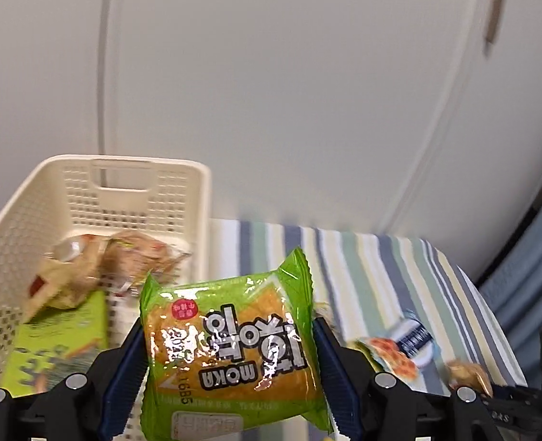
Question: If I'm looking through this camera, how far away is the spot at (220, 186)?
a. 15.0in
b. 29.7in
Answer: a.

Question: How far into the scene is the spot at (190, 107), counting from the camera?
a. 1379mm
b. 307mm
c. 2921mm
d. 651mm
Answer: b.

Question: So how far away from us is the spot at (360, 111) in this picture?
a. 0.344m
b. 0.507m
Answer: a.

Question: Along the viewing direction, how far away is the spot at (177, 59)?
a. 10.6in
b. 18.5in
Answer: a.

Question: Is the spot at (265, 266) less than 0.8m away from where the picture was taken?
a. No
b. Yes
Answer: b.

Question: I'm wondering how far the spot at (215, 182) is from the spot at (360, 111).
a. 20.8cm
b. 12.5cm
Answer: a.

